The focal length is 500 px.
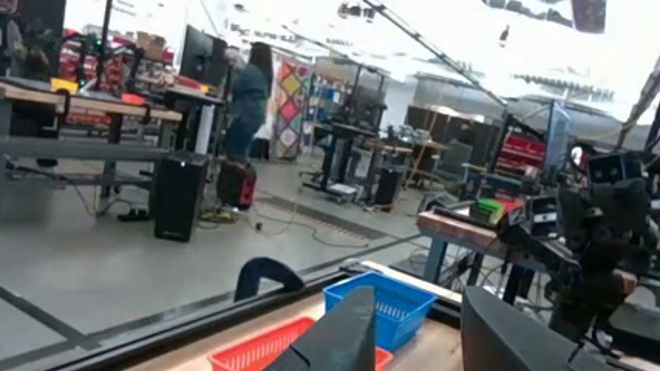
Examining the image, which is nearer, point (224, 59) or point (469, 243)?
point (469, 243)

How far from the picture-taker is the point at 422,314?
0.685 m

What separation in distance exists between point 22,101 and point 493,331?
3753 mm

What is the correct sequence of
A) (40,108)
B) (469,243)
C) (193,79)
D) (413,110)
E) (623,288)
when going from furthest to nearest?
(413,110) > (193,79) > (40,108) > (469,243) > (623,288)

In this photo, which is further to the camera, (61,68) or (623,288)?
(61,68)

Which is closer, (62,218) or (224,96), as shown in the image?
(62,218)

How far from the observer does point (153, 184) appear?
3728 mm

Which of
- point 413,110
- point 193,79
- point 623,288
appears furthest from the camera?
point 413,110

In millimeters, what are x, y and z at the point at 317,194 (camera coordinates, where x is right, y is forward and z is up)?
(-133, 6090, -111)

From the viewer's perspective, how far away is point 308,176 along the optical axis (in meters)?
5.904

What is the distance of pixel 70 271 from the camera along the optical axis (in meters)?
2.839

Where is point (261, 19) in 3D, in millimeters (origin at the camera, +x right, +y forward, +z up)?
(-681, 5384, 1700)

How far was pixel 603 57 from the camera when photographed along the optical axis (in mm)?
4653

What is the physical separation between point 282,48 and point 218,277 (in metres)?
3.076

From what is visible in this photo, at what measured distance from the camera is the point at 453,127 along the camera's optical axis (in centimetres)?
514.2

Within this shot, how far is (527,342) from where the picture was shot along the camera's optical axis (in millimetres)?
73

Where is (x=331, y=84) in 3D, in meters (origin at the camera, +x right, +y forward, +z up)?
(0.034, 5.557, 1.088)

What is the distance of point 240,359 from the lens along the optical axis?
455mm

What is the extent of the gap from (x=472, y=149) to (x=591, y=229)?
453.8cm

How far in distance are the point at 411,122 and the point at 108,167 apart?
9.698 ft

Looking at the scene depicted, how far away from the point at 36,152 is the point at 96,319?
1.428m

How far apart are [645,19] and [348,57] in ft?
9.403

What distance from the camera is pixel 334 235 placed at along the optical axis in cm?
476.9
